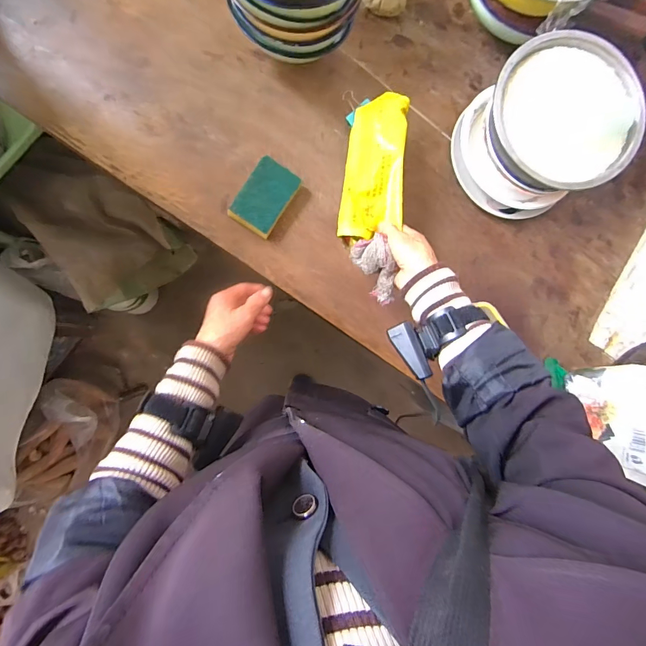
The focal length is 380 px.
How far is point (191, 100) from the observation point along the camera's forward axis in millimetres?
559

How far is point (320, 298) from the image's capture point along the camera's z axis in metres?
0.57

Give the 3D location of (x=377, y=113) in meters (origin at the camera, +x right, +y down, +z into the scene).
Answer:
(0.074, -0.285, 0.509)

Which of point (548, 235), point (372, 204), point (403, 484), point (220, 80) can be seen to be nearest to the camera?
point (403, 484)

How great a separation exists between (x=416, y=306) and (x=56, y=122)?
0.56 m

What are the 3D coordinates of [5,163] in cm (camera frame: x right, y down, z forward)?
(-66.4, -33.5, 78.5)

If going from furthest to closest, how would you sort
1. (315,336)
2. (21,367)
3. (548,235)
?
(315,336)
(21,367)
(548,235)

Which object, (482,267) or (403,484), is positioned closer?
(403,484)

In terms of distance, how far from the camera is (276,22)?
472mm

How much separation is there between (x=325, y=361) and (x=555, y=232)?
72.7 centimetres

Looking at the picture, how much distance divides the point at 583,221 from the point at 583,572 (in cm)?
62.5

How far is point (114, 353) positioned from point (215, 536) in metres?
1.11

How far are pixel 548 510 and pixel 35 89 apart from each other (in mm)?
760

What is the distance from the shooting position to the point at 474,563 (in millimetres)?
193

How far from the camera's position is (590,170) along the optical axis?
1.717 ft

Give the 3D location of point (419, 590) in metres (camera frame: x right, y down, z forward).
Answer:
(0.046, 0.126, 0.176)

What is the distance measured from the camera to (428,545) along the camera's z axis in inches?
7.80

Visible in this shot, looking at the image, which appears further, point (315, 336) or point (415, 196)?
point (315, 336)

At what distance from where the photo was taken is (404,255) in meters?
0.45

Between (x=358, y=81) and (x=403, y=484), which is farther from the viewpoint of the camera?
(x=358, y=81)

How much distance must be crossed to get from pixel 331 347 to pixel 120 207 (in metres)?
0.68

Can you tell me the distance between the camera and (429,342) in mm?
423

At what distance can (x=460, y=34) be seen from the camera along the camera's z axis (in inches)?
24.47
